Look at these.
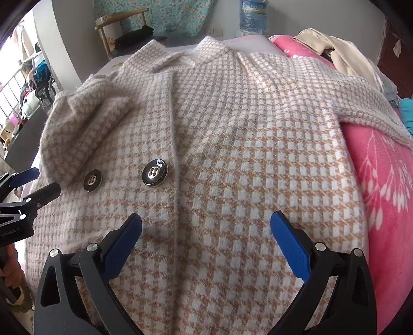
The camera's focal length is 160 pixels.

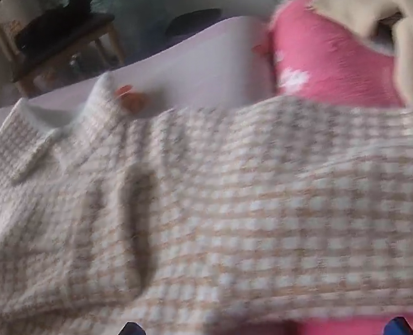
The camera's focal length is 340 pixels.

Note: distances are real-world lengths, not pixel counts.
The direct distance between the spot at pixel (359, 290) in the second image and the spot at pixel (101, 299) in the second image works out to 17.3 cm.
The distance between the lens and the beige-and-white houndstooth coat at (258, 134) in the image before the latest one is 16.2 cm.
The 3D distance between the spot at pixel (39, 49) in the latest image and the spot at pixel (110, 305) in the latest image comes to 117.9 cm.
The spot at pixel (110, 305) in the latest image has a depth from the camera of 21.9 cm.
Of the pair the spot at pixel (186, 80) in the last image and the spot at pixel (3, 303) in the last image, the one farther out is the spot at pixel (186, 80) in the last image.
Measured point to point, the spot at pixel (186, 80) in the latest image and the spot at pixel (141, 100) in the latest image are 6.4 cm apart.
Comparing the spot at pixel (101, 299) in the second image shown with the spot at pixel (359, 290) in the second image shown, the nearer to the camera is the spot at pixel (359, 290) in the second image shown.
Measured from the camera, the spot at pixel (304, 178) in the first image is 12.5 cm away.
